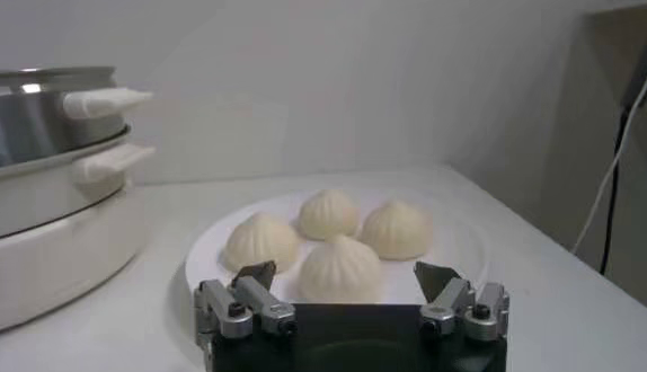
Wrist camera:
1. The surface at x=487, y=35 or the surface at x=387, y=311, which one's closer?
The surface at x=387, y=311.
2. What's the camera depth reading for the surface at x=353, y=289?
31.5 centimeters.
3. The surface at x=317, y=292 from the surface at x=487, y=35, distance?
61.5 centimeters.
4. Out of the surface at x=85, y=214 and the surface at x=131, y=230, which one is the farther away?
The surface at x=131, y=230.
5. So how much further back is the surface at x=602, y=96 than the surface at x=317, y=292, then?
43.8 centimeters.
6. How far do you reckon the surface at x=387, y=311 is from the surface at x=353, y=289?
15.7 centimeters.
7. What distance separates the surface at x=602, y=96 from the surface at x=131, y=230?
90.7 centimeters.
